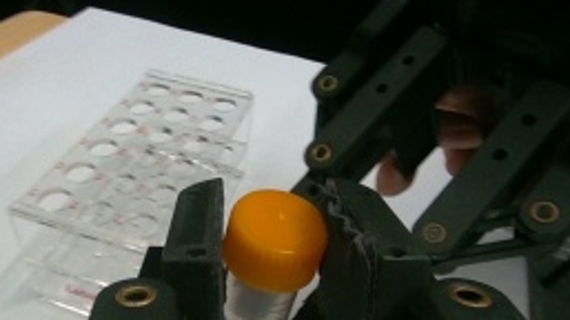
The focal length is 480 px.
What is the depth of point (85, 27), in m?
0.553
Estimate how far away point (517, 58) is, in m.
0.120
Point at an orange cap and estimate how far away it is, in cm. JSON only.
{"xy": [276, 232], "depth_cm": 8.7}
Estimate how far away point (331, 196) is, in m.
0.091
